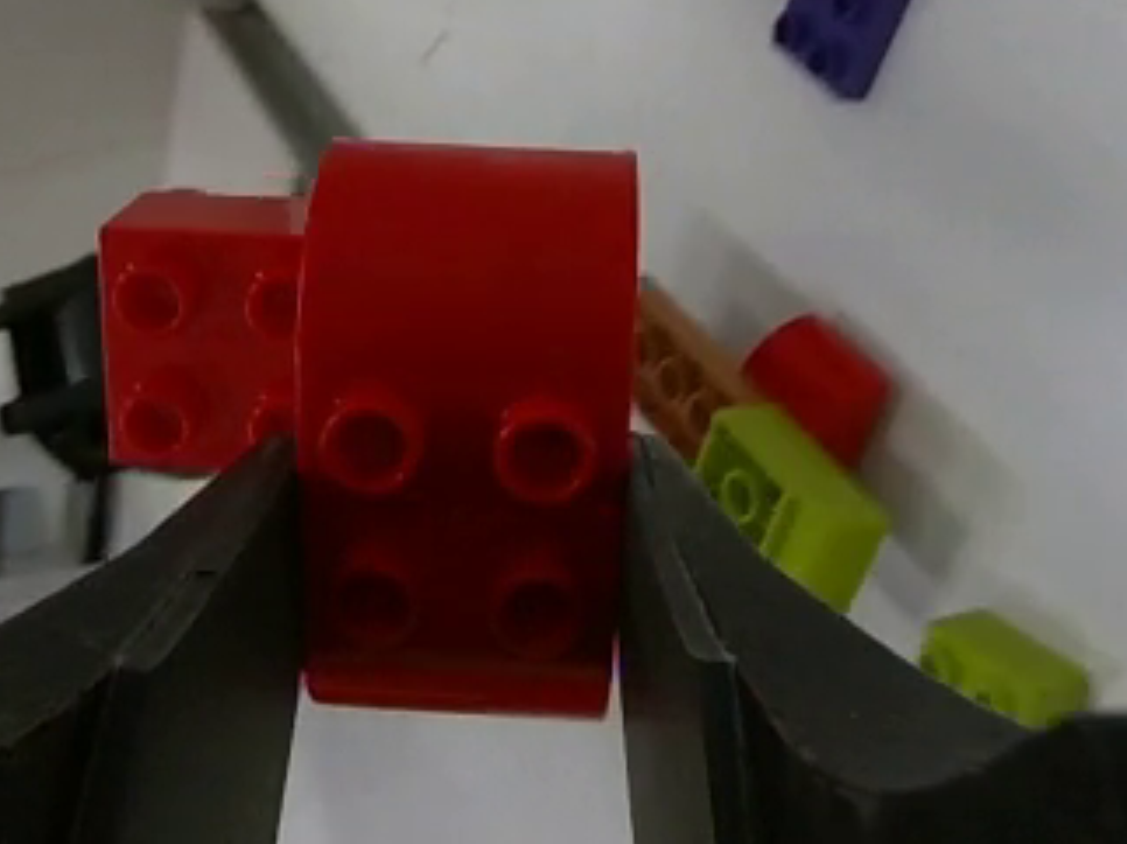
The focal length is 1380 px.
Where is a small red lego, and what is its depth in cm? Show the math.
Location: (810, 369)
Edges: (770, 335), (872, 426)
Size in pixels = sqrt((872 - 770)^2 + (426 - 335)^2) = 137 px
Real size: about 3.5 cm
Distance from the camera = focal length * real size / size in pixels = 1380 * 3.5 / 137 = 35.3 cm
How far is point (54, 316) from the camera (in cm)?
54.4
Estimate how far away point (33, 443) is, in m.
0.534
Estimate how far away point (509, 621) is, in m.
0.131
